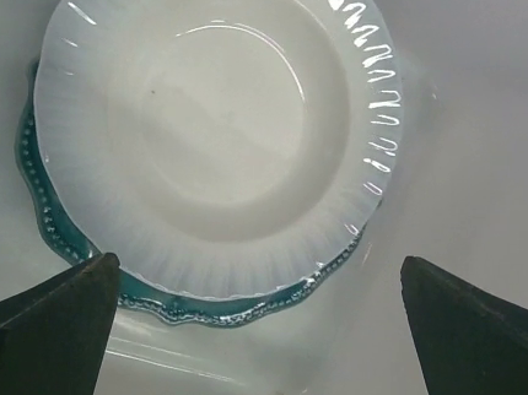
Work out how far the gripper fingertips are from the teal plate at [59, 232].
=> roughly 12.6 centimeters
